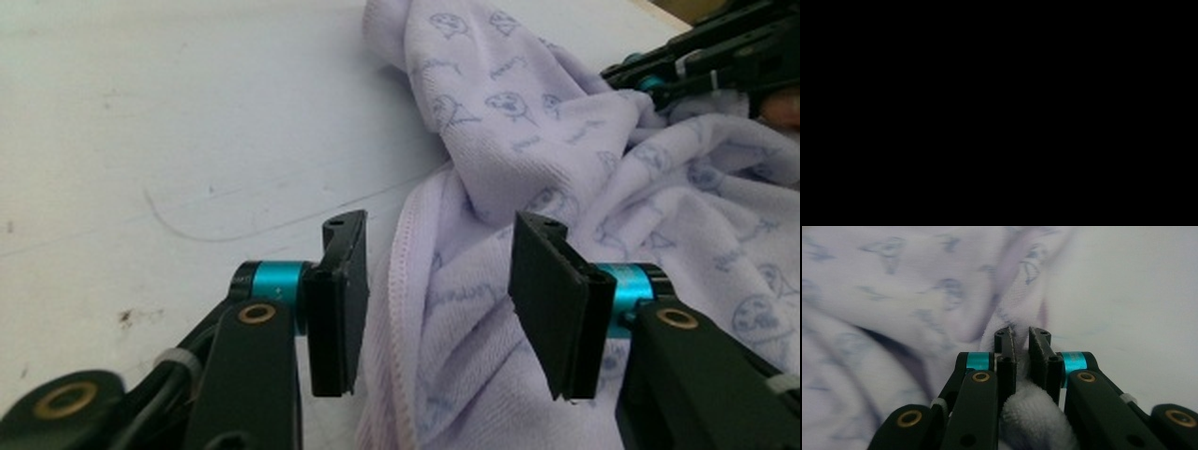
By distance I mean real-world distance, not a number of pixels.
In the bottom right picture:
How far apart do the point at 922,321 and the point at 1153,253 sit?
0.535ft

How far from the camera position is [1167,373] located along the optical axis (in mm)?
104

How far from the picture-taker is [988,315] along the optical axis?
0.120 metres

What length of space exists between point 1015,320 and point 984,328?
0.018 metres

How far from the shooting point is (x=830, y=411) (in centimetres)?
9.3

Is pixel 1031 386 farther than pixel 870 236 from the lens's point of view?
No

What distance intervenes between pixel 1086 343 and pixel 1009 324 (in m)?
0.047

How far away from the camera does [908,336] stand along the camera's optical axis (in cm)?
11.6

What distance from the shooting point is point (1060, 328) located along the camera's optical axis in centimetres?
12.3

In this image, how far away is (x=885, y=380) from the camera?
100 mm

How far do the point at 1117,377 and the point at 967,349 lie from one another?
3.17 inches

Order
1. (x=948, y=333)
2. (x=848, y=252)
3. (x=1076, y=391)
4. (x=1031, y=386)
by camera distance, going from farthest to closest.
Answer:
(x=848, y=252) > (x=948, y=333) > (x=1031, y=386) > (x=1076, y=391)

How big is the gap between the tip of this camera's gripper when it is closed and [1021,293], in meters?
0.033

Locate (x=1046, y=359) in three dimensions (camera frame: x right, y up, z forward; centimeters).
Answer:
(1.7, -0.8, 7.6)

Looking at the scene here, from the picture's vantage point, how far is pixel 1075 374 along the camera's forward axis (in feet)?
0.227

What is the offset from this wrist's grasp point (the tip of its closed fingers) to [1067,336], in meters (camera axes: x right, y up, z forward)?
(0.031, 0.007, 0.008)

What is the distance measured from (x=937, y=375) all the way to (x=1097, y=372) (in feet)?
0.237

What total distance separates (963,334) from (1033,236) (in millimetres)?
98

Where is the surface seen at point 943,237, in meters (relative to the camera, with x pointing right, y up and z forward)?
(-0.046, 0.082, 0.165)

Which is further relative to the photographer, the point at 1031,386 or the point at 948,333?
the point at 948,333

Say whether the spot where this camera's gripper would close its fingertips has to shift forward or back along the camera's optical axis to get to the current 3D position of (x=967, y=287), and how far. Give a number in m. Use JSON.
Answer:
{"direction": "forward", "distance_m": 0.023}

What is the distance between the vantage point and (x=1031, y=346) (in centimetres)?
9.5

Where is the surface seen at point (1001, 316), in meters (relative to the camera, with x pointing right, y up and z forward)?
(0.001, 0.012, 0.111)

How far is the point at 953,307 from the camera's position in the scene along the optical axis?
0.126 meters

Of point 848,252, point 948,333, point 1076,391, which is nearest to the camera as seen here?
point 1076,391

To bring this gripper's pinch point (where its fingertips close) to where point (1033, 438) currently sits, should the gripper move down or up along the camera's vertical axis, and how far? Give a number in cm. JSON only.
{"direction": "down", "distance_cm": 2.9}

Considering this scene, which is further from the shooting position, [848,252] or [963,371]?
[848,252]
